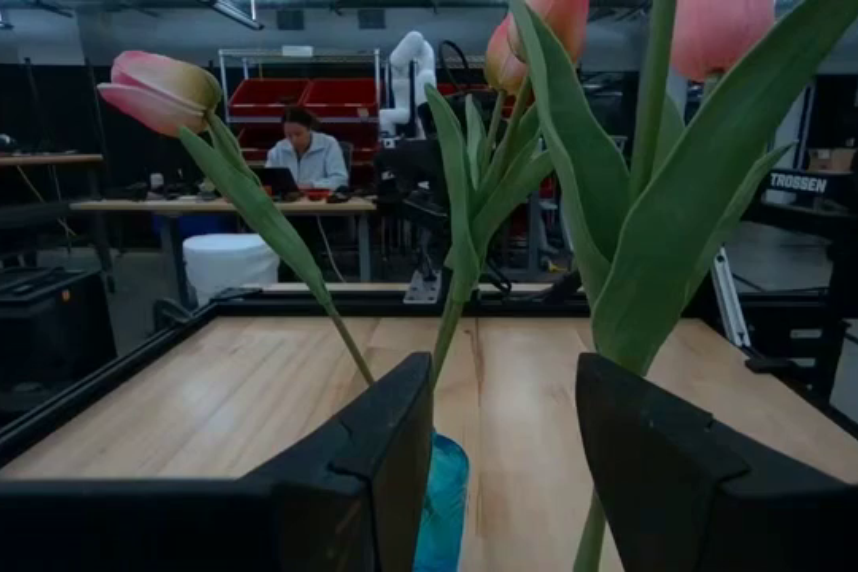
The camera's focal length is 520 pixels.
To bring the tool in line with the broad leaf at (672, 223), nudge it right.
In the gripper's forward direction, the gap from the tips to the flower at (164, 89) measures 149 millimeters.
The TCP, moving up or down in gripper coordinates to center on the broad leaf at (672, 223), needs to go 33 millimeters up.
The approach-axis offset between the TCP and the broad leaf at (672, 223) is 7 millimeters.
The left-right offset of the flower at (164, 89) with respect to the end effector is 146 millimeters left.
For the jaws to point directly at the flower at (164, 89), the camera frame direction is up.
